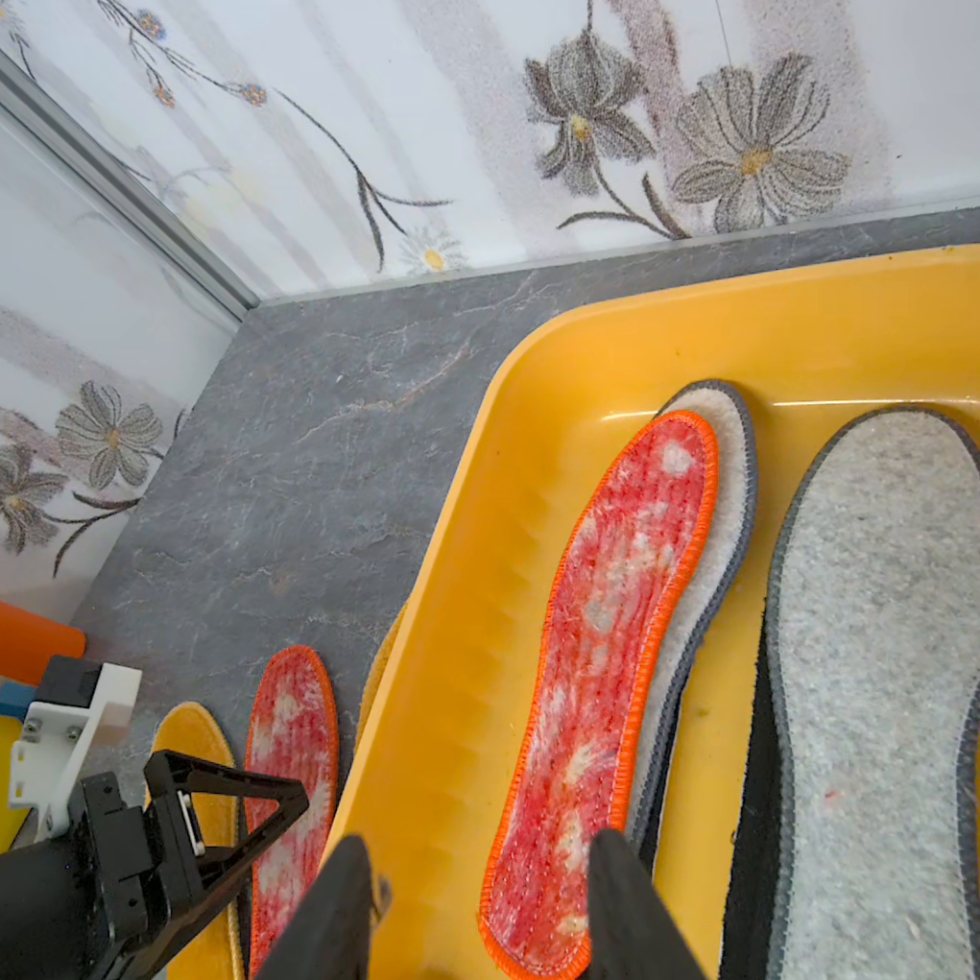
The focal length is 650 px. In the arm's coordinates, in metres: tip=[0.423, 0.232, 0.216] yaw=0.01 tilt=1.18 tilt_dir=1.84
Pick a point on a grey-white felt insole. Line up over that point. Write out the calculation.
Grey-white felt insole: at (892, 593)
Where the gripper would land: (759, 965)
Error right in the picture ≈ 0.077 m
Error up in the picture ≈ 0.109 m
Picture right, in the arm's axes = (cos(yaw), sin(yaw)) = (cos(0.01), sin(0.01)) = (1.000, 0.010)
Picture up, in the arm's axes = (-sin(yaw), cos(yaw)) = (-0.010, 1.000)
Move = error right * picture right + error up * picture up = 0.077 * (1.000, 0.010) + 0.109 * (-0.010, 1.000) = (0.076, 0.110) m
Goal = tip + move = (0.423, 0.232) + (0.076, 0.110) = (0.499, 0.342) m
Length of the move = sqrt(0.076^2 + 0.110^2) = 0.134 m
Lined up before the move (within 0.02 m)? 0.134 >= 0.02, so no
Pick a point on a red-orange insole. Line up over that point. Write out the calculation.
Red-orange insole: at (636, 541)
Where the gripper would land: (759, 965)
Error right in the picture ≈ -0.012 m
Error up in the picture ≈ 0.156 m
Picture right, in the arm's axes = (cos(yaw), sin(yaw)) = (cos(0.01), sin(0.01)) = (1.000, 0.010)
Picture up, in the arm's axes = (-sin(yaw), cos(yaw)) = (-0.010, 1.000)
Move = error right * picture right + error up * picture up = -0.012 * (1.000, 0.010) + 0.156 * (-0.010, 1.000) = (-0.014, 0.156) m
Goal = tip + move = (0.423, 0.232) + (-0.014, 0.156) = (0.409, 0.388) m
Length of the move = sqrt((-0.014)^2 + 0.156^2) = 0.157 m
Lined up before the move (within 0.02 m)? 0.157 >= 0.02, so no
